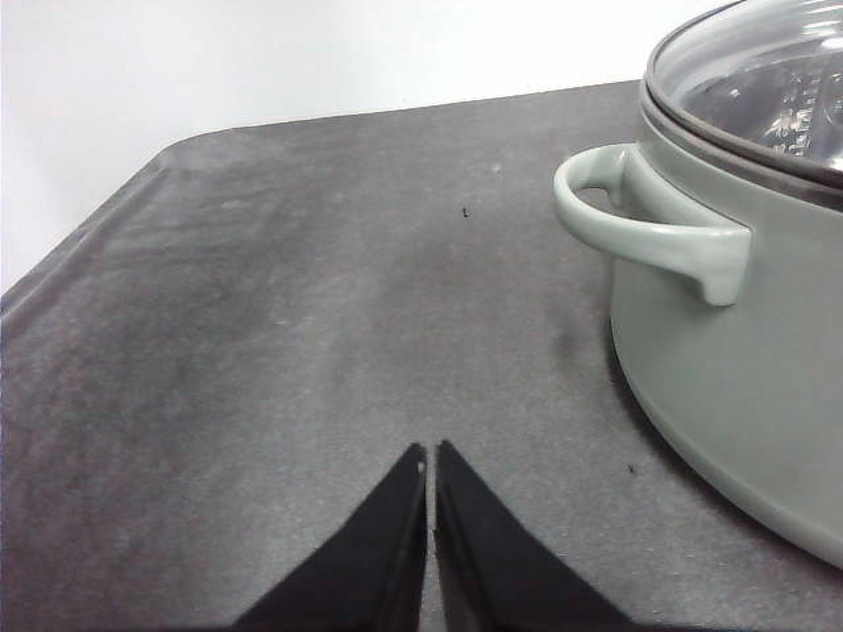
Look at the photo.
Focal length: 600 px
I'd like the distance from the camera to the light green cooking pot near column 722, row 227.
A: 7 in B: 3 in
A: 7 in
